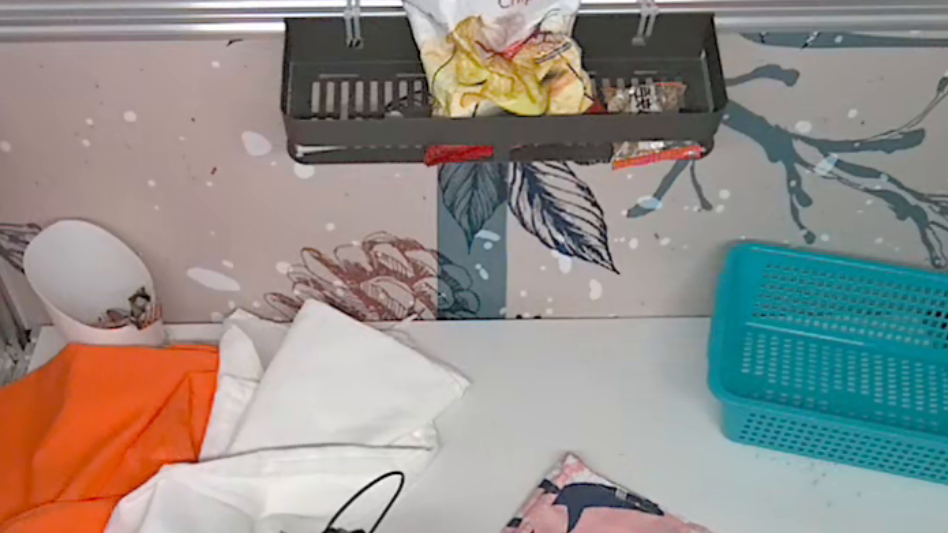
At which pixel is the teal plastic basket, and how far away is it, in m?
(929, 372), 1.179 m
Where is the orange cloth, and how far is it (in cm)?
(36, 470), 107.5 cm
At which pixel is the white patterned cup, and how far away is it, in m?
(94, 289), 1.123 m
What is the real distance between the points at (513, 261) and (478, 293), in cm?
6.4
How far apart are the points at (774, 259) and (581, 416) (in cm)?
30.1
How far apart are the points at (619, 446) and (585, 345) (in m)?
0.18
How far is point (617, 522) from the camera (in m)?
1.05
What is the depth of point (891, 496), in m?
1.07
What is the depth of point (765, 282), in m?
1.19
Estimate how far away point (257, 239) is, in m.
1.19
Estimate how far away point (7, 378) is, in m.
1.28
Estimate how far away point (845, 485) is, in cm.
108.1
